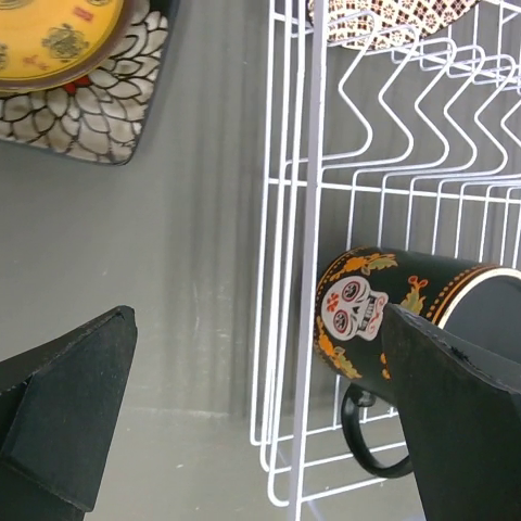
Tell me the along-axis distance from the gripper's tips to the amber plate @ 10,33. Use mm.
Approx. 163 mm.
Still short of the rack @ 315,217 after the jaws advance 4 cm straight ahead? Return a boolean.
True
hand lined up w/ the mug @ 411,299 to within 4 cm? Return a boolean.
False
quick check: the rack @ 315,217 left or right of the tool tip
Right.
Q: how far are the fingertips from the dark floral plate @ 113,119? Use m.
Distance is 0.169 m.
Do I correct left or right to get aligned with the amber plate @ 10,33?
Looks like left.
